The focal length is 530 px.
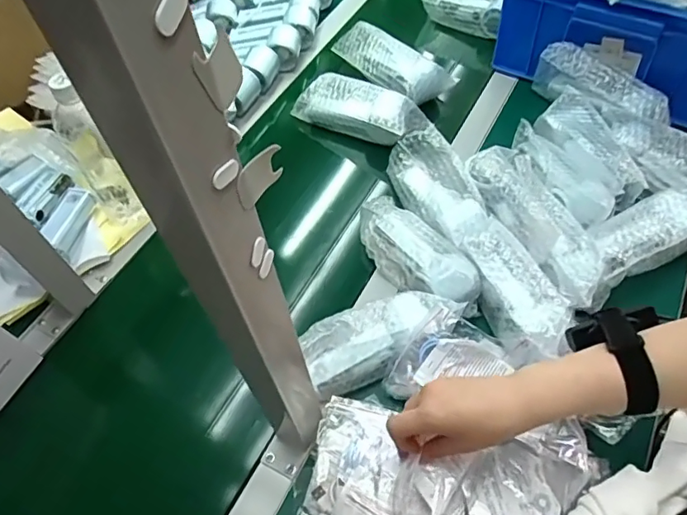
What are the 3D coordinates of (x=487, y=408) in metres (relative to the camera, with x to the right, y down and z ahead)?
(0.111, 0.117, 0.407)

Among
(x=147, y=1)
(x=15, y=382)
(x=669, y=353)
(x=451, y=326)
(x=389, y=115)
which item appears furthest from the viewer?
(x=389, y=115)

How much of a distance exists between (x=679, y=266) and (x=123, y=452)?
0.78m

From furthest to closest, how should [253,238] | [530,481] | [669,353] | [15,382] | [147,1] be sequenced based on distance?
1. [15,382]
2. [530,481]
3. [669,353]
4. [253,238]
5. [147,1]

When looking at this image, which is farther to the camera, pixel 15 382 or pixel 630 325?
pixel 15 382

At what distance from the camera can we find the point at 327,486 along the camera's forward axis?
49.9cm

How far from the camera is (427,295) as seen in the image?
56.6 cm

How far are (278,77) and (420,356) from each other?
573 mm

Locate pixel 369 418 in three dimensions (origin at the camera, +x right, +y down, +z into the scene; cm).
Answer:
(2.6, 16.2, 53.2)

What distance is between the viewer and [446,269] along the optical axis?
1.877ft

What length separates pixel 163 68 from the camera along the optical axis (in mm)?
193

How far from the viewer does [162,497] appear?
75.4cm

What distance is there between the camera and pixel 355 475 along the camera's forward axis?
1.571 feet

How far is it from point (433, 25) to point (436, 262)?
22.79 inches

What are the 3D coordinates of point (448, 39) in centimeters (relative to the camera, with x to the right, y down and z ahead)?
(19.6, -40.6, 97.8)

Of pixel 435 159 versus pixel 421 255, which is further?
pixel 435 159

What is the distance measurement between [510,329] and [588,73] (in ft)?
1.36

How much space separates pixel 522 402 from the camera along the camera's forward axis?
15.66 inches

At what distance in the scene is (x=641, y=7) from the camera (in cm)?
66.4

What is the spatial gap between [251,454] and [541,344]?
1.795 feet

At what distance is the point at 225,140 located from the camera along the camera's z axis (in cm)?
24.0

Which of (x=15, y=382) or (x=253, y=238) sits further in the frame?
(x=15, y=382)

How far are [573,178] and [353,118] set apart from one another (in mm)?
313
